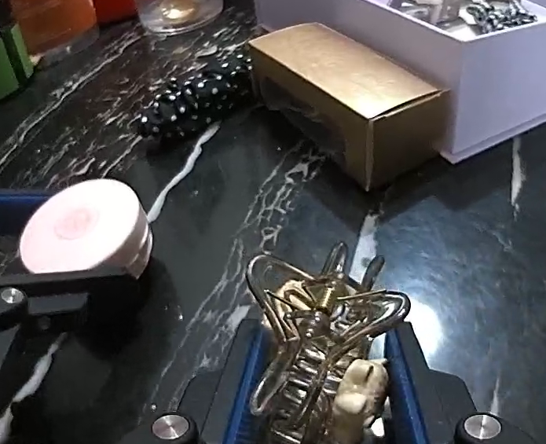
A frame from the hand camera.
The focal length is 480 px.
**From the camera, how far is the small bear charm at 357,398, in centimetres?**
9.5

**I'm trying to figure out if the point at 184,355 or the point at 326,335 is closer to the camera. Which?**
point at 326,335

**whats closer to the camera the point at 7,132 or the point at 200,402**
point at 200,402

**Measure how far the point at 200,402 and the small bear charm at 357,398 are from each other. (Unit: centimetres)**
3.2

**depth from camera for the point at 240,82
(Unit: centimetres)**
25.6

